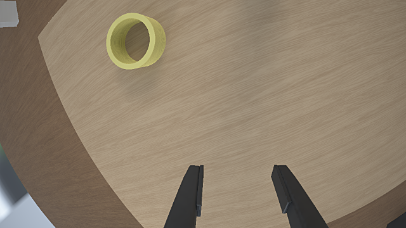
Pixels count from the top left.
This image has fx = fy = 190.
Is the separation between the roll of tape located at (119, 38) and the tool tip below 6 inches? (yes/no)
no
